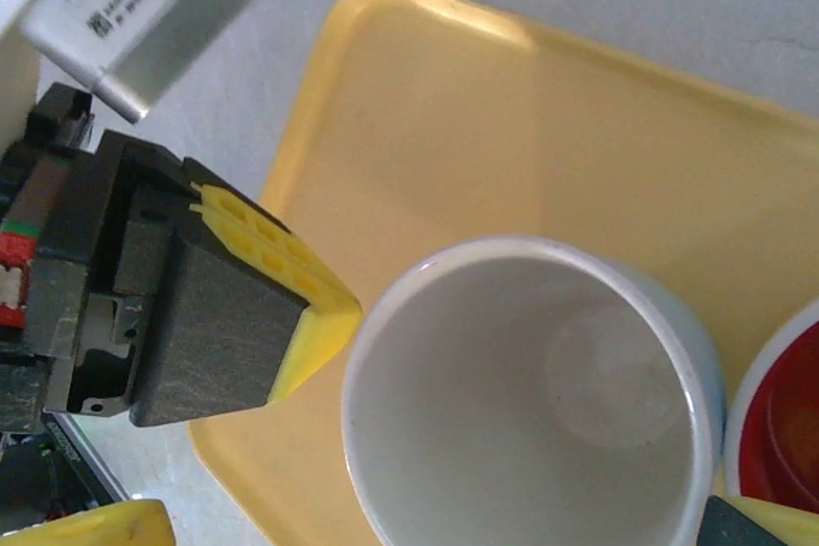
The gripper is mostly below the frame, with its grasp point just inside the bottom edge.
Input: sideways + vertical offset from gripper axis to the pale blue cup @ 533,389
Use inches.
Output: 1.5 inches to the right and 1.7 inches down
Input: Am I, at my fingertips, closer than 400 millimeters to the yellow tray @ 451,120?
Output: yes
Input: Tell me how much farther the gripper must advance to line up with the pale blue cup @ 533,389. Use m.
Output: approx. 0.105 meters
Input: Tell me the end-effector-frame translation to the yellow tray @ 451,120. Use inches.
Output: 0.3 inches to the right, 1.7 inches up and 7.1 inches forward
